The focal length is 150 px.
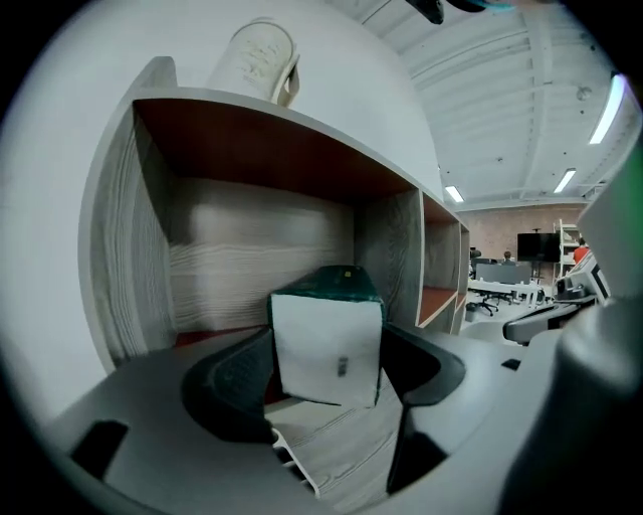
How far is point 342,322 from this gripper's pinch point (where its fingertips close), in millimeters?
42

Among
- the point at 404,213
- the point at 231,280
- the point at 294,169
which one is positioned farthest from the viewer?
the point at 404,213

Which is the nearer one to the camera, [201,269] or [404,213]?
[201,269]

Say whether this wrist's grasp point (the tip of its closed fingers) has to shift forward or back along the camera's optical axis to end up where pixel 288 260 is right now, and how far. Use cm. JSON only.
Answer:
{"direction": "forward", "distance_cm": 11.2}

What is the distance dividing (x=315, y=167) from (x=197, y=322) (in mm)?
237

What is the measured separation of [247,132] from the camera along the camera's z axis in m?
0.089

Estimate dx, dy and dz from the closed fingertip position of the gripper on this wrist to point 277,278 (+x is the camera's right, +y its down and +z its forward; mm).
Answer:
(-73, -21, 103)

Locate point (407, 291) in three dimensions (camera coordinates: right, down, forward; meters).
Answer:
(0.123, 0.052, 0.201)

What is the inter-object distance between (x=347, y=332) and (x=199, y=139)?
0.175 metres

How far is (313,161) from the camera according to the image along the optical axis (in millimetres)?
138

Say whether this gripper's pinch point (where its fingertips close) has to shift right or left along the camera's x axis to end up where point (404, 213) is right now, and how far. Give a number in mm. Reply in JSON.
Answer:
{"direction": "right", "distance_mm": 113}

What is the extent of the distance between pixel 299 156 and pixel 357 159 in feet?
0.181

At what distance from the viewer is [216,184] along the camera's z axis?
0.162 metres

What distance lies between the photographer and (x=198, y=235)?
155 millimetres

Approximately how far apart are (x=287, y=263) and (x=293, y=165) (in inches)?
5.22

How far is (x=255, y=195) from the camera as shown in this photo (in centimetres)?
19.2

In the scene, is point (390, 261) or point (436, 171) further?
point (436, 171)

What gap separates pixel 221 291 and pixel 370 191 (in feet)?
0.818

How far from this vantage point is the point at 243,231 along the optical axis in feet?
0.611

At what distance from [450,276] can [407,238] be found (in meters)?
0.315

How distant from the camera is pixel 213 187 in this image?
0.160 metres

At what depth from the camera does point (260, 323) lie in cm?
19.8

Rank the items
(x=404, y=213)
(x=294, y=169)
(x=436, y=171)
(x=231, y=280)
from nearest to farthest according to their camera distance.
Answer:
1. (x=294, y=169)
2. (x=231, y=280)
3. (x=404, y=213)
4. (x=436, y=171)

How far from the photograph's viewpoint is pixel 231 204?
0.576 feet

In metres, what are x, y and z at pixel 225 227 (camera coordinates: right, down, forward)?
(-0.124, -0.036, 0.173)

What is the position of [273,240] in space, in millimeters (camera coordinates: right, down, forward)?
(-69, -21, 209)
